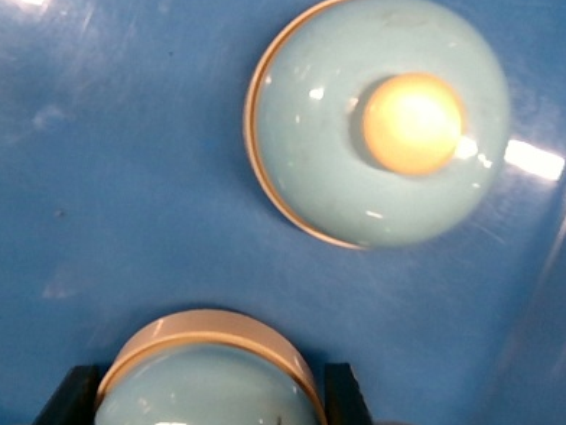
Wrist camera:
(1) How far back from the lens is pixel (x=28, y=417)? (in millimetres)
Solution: 156 mm.
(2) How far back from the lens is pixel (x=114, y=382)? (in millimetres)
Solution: 138 mm.
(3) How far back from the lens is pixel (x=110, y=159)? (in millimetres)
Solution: 146 mm.
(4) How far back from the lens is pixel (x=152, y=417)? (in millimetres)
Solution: 125 mm.
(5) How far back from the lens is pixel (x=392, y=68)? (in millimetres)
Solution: 113 mm.
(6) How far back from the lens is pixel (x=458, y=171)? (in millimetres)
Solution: 121 mm.
